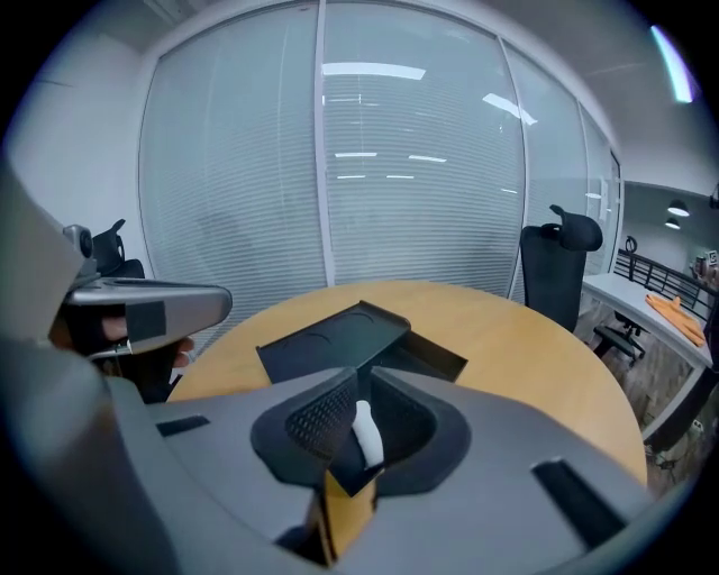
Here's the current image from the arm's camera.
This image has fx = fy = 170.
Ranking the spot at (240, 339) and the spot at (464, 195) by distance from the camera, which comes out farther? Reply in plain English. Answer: Of the spot at (240, 339) and the spot at (464, 195), the one farther from the camera is the spot at (464, 195).
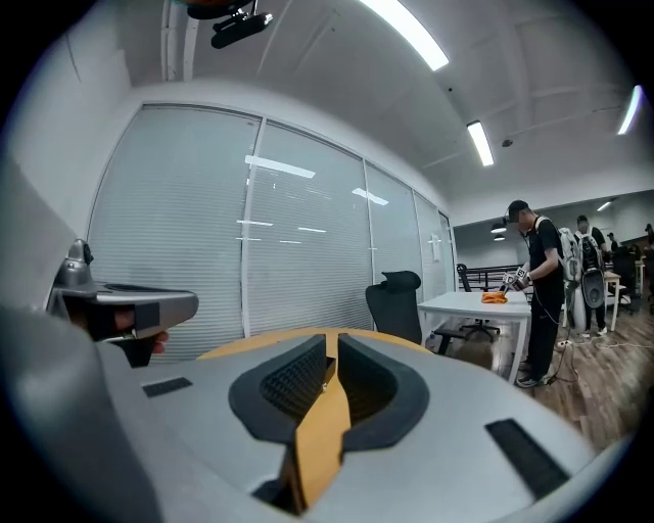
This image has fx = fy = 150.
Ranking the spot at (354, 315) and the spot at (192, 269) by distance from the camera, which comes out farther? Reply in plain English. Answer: Of the spot at (354, 315) and the spot at (192, 269), the one farther from the camera is the spot at (354, 315).
